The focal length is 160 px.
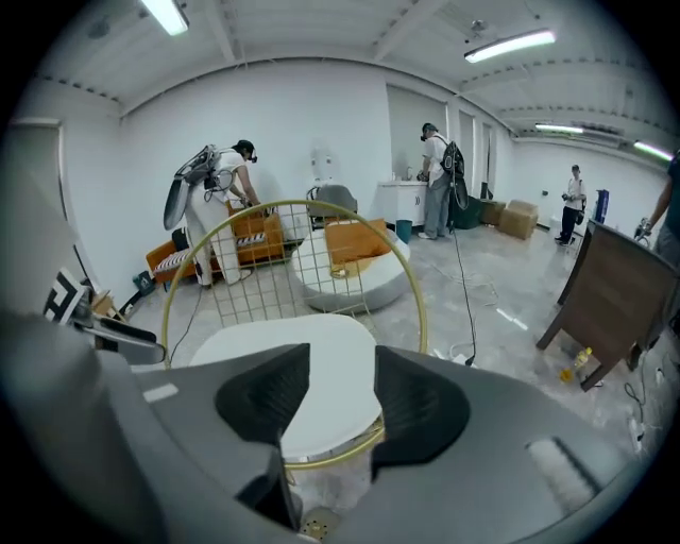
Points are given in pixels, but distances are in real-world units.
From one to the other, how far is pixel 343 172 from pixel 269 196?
111.5 centimetres

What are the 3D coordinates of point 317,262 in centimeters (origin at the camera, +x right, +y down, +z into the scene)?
(-20.3, -5.2, 126.2)

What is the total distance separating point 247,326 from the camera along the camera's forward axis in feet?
1.20

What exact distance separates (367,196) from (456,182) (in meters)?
1.31

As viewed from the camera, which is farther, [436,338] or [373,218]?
[373,218]

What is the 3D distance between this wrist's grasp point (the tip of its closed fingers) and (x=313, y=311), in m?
1.08

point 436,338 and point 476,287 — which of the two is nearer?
point 436,338

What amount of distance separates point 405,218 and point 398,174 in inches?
33.97

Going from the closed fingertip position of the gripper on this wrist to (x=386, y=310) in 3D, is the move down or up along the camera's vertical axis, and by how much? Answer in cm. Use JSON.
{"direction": "down", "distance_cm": 23.2}

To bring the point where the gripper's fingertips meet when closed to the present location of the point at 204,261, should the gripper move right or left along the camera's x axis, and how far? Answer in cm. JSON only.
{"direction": "left", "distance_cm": 135.5}

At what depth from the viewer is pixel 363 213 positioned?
2.50 m

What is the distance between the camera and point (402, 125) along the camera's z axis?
6.703 feet

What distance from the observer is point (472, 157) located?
275.7 centimetres

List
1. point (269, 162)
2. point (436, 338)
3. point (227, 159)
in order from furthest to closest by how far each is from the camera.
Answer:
point (269, 162)
point (227, 159)
point (436, 338)

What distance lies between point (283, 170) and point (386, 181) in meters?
1.58

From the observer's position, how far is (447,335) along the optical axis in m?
0.83

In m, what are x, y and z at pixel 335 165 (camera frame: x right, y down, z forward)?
(-0.099, -1.389, 1.918)

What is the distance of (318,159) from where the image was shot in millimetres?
1803

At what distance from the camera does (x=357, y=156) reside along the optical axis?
6.836 feet

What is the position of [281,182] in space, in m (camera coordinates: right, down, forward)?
(-0.848, -1.202, 1.974)

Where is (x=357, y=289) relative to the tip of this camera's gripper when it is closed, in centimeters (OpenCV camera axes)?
(10.0, 7.3, 89.0)

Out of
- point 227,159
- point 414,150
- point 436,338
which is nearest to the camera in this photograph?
point 436,338

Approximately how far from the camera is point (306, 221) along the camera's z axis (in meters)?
2.32

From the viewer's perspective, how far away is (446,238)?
2.23 meters

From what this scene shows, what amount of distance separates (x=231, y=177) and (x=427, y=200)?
2412mm

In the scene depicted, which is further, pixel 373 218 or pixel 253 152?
pixel 373 218

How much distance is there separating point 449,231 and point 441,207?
1.955 ft
